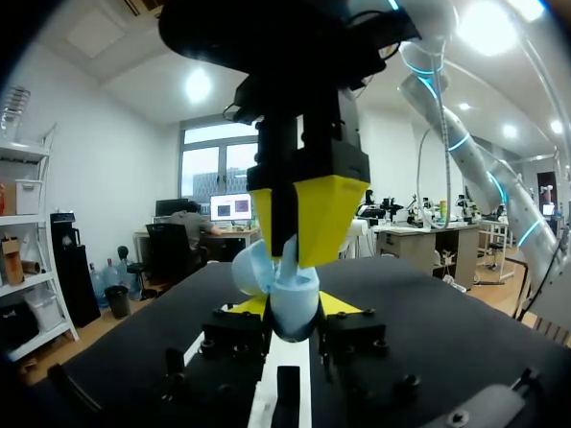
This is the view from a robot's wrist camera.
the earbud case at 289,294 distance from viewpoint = 7.8 cm
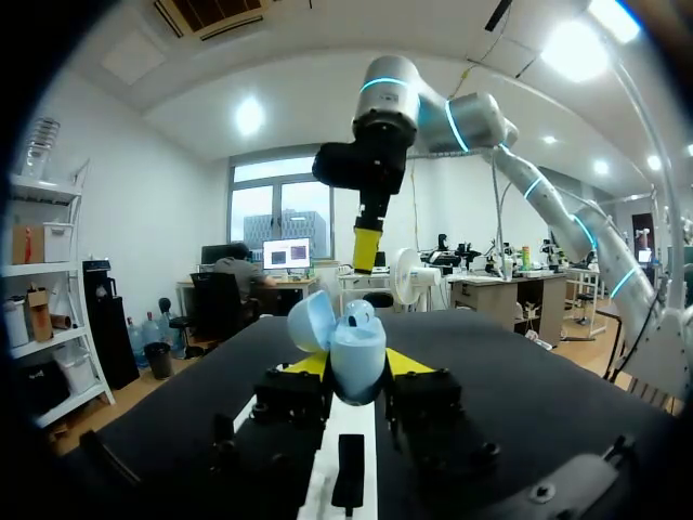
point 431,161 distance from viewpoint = 269.9 cm
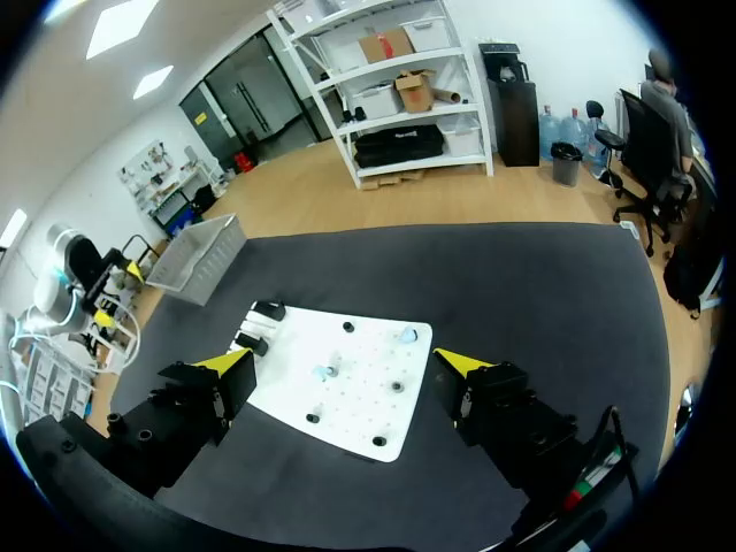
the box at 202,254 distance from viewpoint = 46.6 cm
